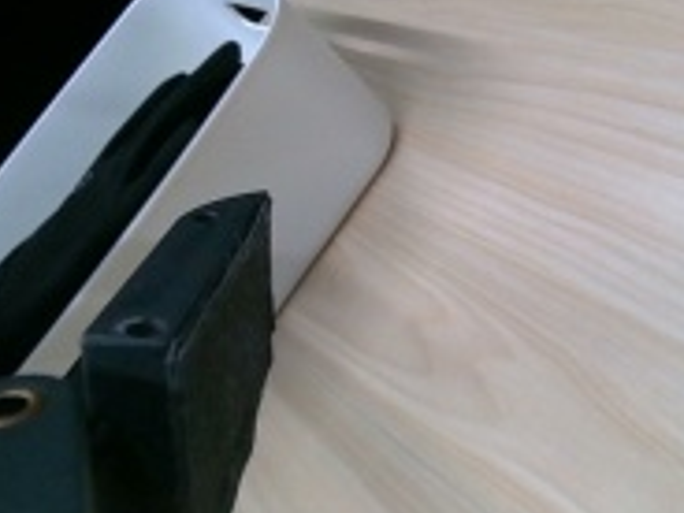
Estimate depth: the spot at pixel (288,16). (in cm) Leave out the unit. 34.9
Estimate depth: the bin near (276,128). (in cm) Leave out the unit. 35.4
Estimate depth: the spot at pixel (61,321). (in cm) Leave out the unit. 33.0
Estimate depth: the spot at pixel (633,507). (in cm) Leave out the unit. 23.7
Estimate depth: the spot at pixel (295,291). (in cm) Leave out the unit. 40.2
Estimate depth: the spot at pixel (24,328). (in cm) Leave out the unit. 35.2
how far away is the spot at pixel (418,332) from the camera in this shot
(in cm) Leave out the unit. 33.2
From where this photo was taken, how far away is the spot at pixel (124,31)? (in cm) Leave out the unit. 49.2
